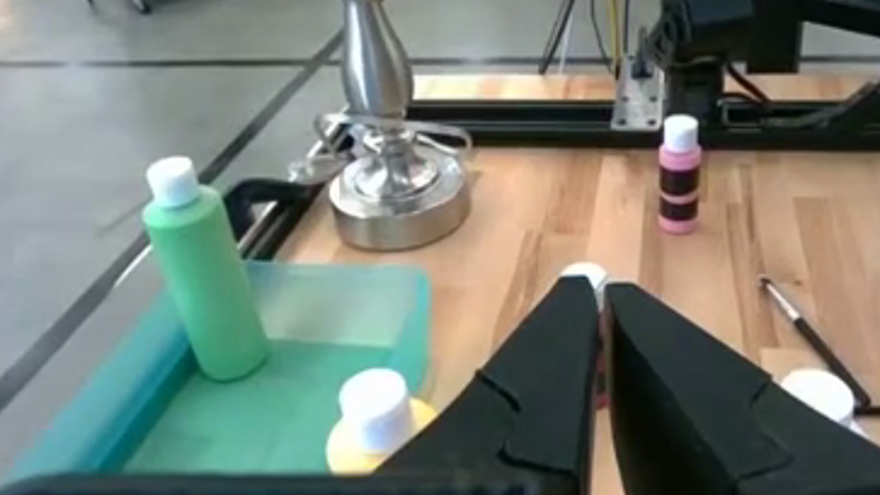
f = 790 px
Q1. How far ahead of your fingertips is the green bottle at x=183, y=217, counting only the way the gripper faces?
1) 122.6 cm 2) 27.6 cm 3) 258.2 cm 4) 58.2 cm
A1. 2

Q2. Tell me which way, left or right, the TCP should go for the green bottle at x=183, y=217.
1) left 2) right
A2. 1

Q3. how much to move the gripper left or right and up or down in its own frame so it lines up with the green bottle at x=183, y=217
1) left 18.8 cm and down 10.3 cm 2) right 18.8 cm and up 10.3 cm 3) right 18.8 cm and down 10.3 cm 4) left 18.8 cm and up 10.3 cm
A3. 1

